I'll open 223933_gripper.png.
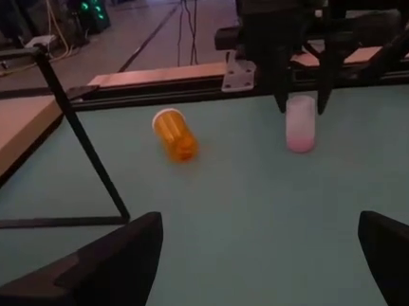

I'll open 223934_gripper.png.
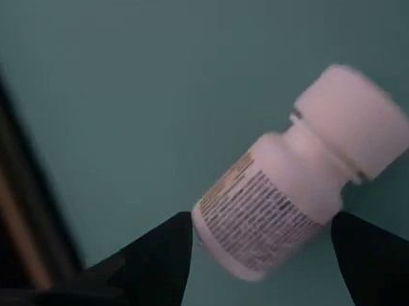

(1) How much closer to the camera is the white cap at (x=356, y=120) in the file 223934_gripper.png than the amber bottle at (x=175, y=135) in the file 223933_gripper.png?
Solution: 293 mm.
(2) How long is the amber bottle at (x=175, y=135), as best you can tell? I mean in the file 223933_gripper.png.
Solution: Approx. 75 mm.
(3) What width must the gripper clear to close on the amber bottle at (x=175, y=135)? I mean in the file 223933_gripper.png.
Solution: Approx. 39 mm.
